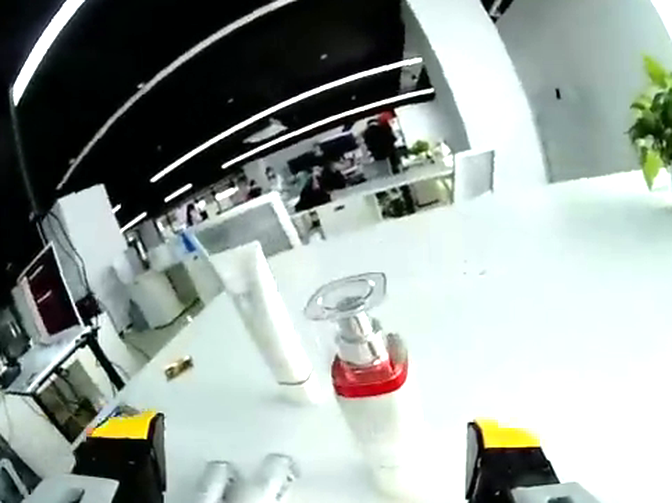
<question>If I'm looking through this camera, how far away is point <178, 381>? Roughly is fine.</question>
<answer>42 cm</answer>
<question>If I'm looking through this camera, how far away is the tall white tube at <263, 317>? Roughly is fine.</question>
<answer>26 cm</answer>
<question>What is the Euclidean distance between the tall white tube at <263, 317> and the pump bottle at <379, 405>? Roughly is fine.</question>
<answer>17 cm</answer>
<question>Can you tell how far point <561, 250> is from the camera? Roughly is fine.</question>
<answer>41 cm</answer>
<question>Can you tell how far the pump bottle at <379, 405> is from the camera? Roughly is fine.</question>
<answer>12 cm</answer>
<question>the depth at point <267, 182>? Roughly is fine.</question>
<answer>521 cm</answer>
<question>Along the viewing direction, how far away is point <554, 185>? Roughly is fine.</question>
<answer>83 cm</answer>
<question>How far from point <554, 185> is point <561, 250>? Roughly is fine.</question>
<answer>62 cm</answer>
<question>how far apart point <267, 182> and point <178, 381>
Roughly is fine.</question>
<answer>511 cm</answer>
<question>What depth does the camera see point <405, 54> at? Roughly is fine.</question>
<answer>387 cm</answer>
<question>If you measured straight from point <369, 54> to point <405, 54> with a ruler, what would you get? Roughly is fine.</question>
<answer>67 cm</answer>
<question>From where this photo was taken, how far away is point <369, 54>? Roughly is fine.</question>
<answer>368 cm</answer>
